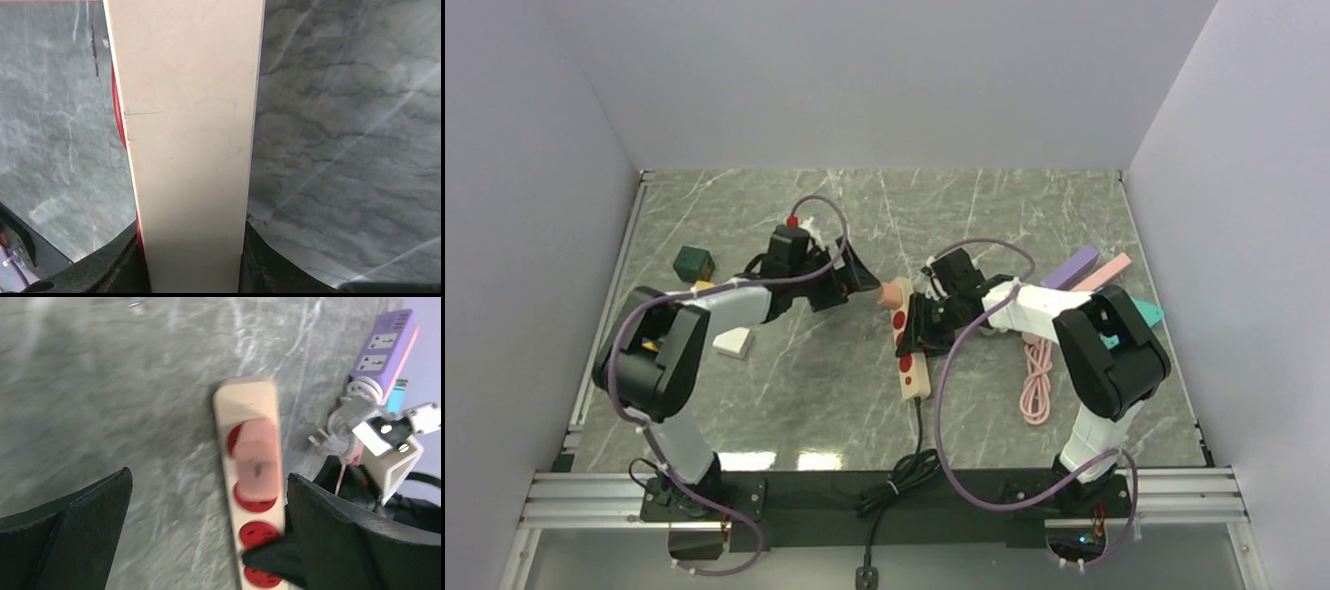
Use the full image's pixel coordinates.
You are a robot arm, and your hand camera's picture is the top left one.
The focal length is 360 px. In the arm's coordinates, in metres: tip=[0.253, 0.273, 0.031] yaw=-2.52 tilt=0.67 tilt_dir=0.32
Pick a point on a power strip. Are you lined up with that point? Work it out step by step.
Power strip: at (181, 143)
Going straight down, the gripper lands at: (219, 197)
Offset right in the image ≈ 0.023 m, after correcting for the viewing angle (in raw pixels, the point is left of the landing spot)
Offset up in the image ≈ 0.065 m
Image right, in the arm's axes = (cos(yaw), sin(yaw)) = (cos(-2.52), sin(-2.52)) = (-0.813, -0.582)
Image up, in the arm's axes = (-sin(yaw), cos(yaw)) = (0.582, -0.813)
Move = offset right × image right + offset up × image up = 0.023 × (-0.813, -0.582) + 0.065 × (0.582, -0.813) = (0.019, -0.066) m
Goal = tip + move = (0.253, 0.273) + (0.019, -0.066) = (0.272, 0.207) m
Distance to move = √(0.019² + (-0.066)²) = 0.069 m
Lined up (within 0.02 m)? 0.069 ≥ 0.02, so no
